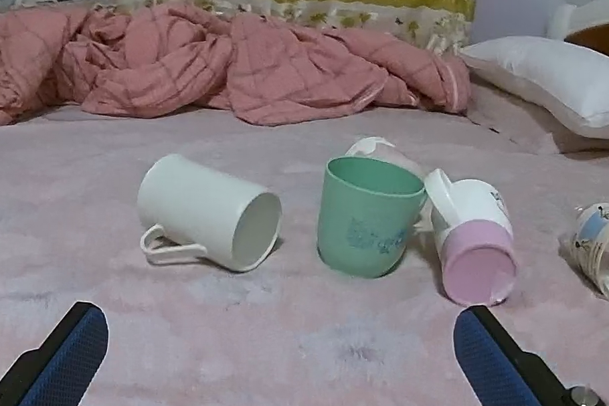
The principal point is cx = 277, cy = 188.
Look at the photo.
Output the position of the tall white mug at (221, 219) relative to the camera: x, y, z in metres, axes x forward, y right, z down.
(0.319, -0.044, 0.024)
